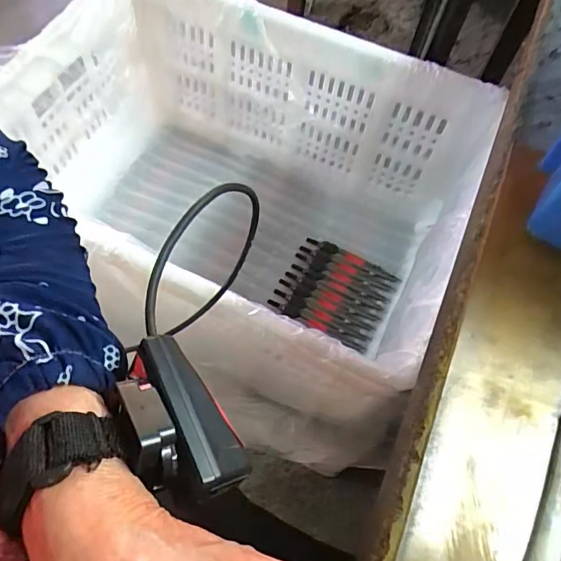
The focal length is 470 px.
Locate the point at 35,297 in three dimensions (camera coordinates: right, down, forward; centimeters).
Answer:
(-11.1, 0.8, 20.6)

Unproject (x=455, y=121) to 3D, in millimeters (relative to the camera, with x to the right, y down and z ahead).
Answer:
(181, -163, 534)

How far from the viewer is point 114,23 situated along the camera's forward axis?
0.563m

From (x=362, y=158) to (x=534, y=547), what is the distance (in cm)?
51.3

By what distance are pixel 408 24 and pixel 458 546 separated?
56.79 inches

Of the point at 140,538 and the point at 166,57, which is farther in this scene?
the point at 166,57

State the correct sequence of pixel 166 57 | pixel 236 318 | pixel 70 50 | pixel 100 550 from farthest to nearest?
pixel 166 57 → pixel 70 50 → pixel 236 318 → pixel 100 550

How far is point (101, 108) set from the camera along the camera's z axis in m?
0.605

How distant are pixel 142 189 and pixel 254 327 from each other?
37.4cm

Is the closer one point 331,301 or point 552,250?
point 552,250

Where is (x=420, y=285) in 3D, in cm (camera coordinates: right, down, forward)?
(12.3, 0.6, 43.5)

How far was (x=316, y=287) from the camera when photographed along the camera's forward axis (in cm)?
60.4

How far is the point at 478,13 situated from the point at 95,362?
4.514ft

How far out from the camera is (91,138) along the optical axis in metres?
0.609

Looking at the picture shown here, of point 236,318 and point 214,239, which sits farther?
point 214,239

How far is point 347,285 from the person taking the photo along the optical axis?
608mm

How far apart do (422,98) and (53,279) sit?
449mm

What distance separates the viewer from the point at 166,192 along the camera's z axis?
650 mm

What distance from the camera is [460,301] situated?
10.00 inches

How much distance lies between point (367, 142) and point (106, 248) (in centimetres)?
36.7

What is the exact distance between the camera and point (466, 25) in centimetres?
128.3

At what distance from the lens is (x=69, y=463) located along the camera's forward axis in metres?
0.148

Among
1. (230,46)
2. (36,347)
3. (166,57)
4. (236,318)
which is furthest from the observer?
(166,57)
